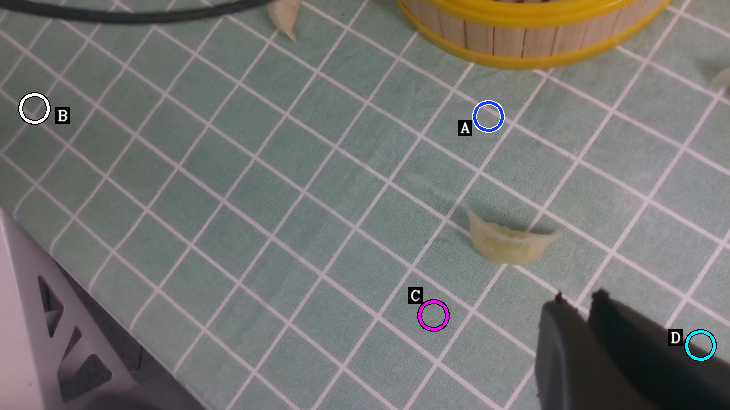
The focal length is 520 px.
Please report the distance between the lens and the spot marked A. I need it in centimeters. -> 35.5
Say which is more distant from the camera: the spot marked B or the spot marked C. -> spot marked B
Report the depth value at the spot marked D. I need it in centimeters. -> 30.1
